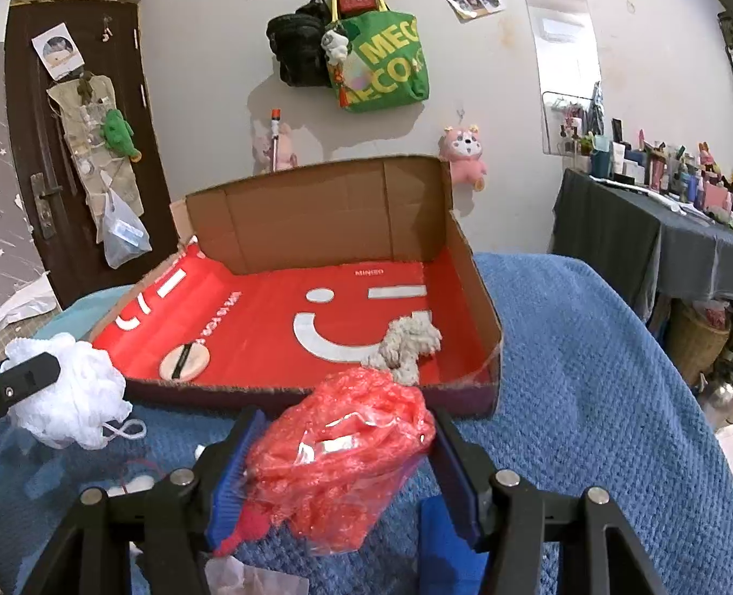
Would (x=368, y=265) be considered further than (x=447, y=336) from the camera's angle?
Yes

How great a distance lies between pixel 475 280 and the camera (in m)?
0.235

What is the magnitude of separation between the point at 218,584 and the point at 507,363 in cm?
25.3

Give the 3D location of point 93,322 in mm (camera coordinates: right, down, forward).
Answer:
(-458, 31, 418)

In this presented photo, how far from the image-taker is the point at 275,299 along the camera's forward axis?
1.233 ft

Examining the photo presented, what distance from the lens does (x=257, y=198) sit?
401 millimetres

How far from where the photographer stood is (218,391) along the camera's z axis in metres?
0.199

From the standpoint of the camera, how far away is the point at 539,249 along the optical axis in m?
1.288

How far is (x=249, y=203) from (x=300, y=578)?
409 millimetres

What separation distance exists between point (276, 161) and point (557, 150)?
43.73 inches

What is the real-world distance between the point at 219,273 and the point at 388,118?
100.5 centimetres

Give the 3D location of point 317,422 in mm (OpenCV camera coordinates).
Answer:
(-14, 36, 91)

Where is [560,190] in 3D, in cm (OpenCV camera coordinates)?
(79.5, -45.2, 114.0)

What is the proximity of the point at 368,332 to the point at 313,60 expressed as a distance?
1067mm

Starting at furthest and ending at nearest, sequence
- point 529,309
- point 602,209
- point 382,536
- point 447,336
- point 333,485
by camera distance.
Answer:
point 602,209 → point 529,309 → point 447,336 → point 382,536 → point 333,485

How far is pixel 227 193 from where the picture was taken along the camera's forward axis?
399 millimetres

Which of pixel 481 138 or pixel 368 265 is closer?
pixel 368 265

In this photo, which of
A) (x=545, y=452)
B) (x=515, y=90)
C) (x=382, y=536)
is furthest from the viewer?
(x=515, y=90)

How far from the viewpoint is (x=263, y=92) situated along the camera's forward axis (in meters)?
1.136

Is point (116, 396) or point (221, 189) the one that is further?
point (221, 189)

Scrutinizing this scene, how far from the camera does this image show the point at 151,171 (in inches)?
50.44

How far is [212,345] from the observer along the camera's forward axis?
30.5 centimetres

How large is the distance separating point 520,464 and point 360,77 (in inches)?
45.42
